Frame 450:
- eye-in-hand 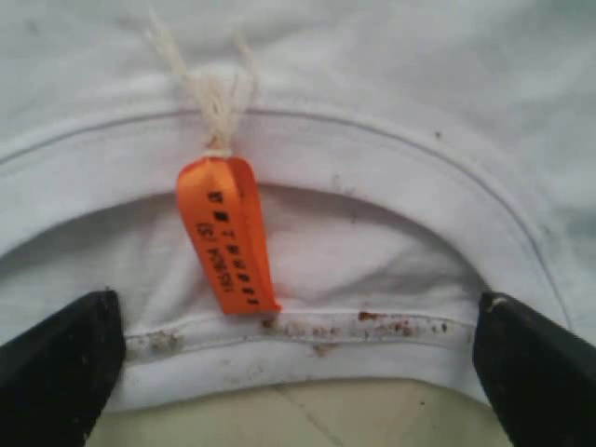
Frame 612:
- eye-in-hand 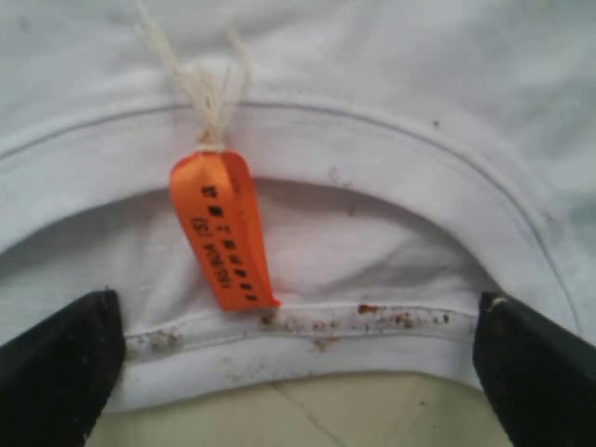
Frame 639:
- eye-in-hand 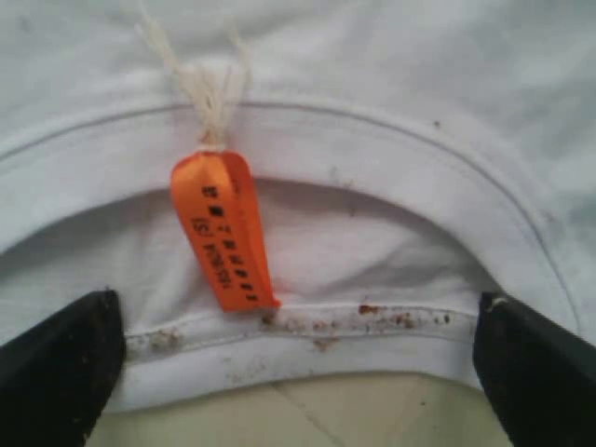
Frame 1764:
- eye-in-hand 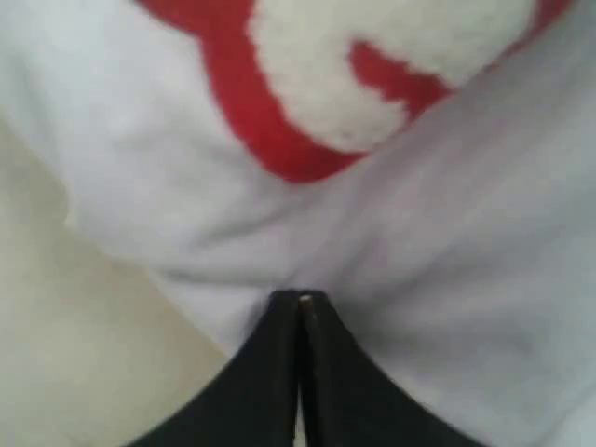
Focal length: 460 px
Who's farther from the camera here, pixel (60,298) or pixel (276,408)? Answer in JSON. {"value": "pixel (60,298)"}
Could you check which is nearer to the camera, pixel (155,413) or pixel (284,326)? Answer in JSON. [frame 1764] {"value": "pixel (284,326)"}
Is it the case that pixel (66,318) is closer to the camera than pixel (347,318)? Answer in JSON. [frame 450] {"value": true}
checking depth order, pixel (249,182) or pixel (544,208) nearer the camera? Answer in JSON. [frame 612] {"value": "pixel (249,182)"}
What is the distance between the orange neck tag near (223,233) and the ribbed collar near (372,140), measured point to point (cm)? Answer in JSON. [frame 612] {"value_cm": 4.4}
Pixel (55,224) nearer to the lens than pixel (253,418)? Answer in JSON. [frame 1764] {"value": false}
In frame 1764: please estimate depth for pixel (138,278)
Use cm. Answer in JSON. {"value_cm": 15.5}
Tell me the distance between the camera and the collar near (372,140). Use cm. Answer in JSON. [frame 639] {"value_cm": 11.5}
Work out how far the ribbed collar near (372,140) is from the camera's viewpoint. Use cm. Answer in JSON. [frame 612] {"value_cm": 11.5}
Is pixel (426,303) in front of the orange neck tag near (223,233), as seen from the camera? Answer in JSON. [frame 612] {"value": false}
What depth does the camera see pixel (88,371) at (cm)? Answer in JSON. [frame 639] {"value_cm": 10.2}
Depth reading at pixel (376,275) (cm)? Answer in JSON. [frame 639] {"value_cm": 12.8}
